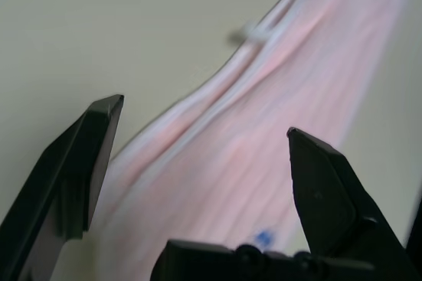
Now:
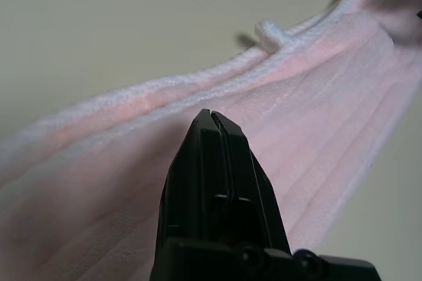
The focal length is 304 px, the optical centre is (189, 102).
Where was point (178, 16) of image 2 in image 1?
[175, 32]
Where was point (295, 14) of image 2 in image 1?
out of view
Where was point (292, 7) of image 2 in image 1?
out of view
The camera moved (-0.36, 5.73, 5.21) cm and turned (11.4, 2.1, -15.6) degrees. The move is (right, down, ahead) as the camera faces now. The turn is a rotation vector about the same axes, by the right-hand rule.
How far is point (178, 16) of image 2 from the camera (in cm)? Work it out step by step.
In image 1: (175, 32)
Lens distortion: small
With the camera's turn undone = (175, 32) rotated by (-11.4, -2.1, 15.6) degrees = (175, 90)
Shift in y = 90 - 16 = 74 px
Pixels from centre = 90 - 102 = -12 px
Depth = (focal length · move down - pixels from centre · move ahead) / shift = (304 · 5.73 - (-12) · 5.21) / 74 = (1741.92 - (-62.52)) / 74 = 1804.44 / 74 = 24.4 cm
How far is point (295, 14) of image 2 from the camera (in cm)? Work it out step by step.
In image 1: out of view, so can't triangulate
Depth by eye ≈ 29.7 cm
